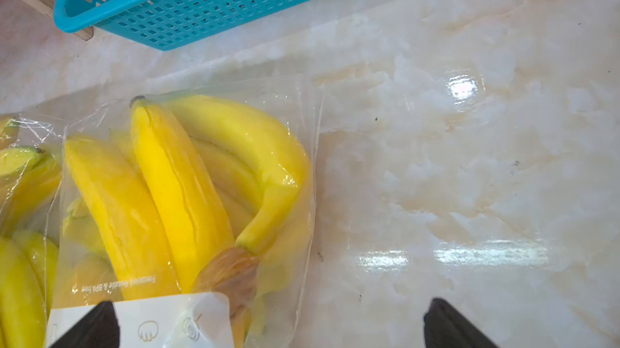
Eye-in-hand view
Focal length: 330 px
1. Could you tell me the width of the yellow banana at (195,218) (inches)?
1.4 in, roughly.
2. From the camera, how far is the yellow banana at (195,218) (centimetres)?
It's roughly 18.3 cm from the lens.
